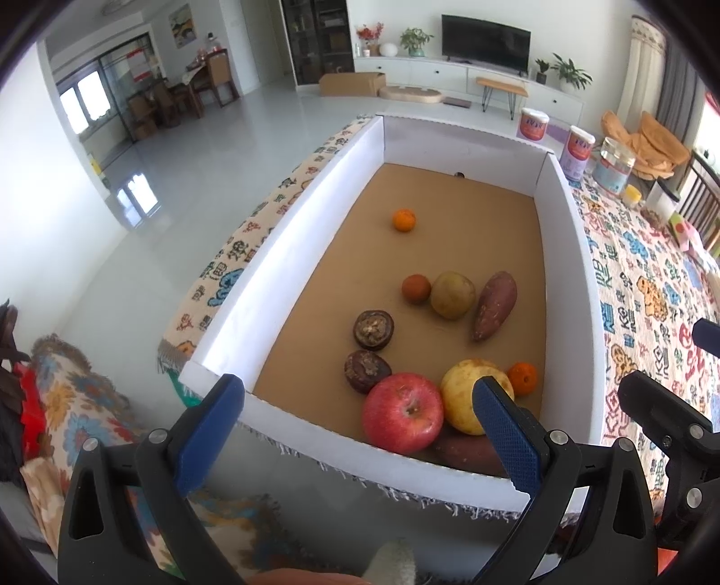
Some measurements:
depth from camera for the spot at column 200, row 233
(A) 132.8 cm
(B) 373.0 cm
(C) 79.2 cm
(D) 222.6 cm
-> A
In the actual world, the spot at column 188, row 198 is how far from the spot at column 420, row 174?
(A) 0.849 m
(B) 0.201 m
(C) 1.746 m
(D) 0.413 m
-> C
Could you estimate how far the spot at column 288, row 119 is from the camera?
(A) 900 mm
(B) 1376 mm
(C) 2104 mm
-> C
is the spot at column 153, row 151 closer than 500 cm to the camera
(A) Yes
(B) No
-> A
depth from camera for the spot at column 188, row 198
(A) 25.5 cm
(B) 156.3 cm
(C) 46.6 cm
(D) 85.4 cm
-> B
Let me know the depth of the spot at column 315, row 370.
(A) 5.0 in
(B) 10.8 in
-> B
